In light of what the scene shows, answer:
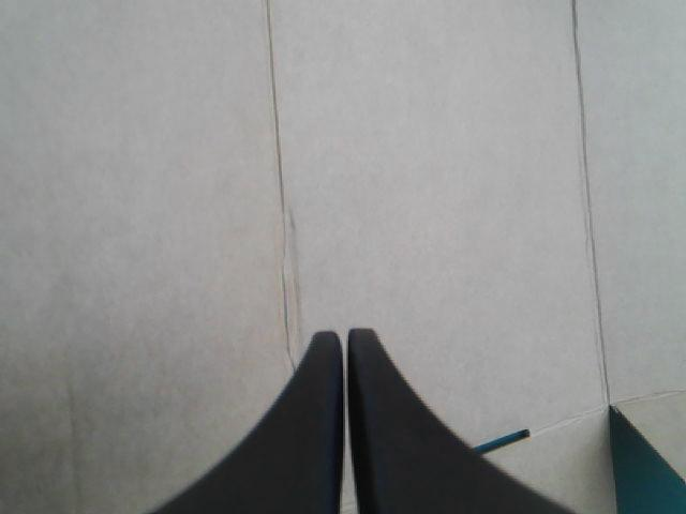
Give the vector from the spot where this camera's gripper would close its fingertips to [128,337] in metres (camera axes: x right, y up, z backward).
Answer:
(-0.067, -0.002, -0.045)

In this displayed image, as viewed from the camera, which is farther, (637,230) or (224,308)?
(637,230)

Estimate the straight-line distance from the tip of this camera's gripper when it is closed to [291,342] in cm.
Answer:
8.0

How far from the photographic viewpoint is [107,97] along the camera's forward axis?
0.17 meters

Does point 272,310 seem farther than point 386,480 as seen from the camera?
Yes

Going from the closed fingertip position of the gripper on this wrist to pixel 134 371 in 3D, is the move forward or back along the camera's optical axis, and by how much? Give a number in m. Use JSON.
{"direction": "forward", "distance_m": 0.045}

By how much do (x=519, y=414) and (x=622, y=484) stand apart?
0.08 metres

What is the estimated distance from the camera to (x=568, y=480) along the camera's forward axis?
10.48 inches

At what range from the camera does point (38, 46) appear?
0.16m

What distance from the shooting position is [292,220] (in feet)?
0.66

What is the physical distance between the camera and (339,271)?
0.21 metres

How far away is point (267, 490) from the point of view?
0.205 feet

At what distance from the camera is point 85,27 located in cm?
16.6

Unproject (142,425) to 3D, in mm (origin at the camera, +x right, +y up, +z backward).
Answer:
(-61, -61, -166)

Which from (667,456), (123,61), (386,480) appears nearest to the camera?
(386,480)

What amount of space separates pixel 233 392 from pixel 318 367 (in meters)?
0.10

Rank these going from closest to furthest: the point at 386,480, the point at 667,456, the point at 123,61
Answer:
the point at 386,480 < the point at 123,61 < the point at 667,456

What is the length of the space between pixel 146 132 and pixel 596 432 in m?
0.26

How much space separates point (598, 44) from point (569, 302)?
148 millimetres

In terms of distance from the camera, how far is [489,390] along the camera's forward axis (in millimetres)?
245

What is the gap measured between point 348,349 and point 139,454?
0.10 meters

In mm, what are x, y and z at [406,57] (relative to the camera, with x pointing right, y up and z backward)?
(30, 76, -232)

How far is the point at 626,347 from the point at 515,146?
0.13 metres

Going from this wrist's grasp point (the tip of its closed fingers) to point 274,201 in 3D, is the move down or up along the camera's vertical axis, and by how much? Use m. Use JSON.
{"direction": "up", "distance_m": 0.042}

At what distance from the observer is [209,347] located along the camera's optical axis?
179mm

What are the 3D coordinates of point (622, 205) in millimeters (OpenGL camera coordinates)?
(161, 15, -305)
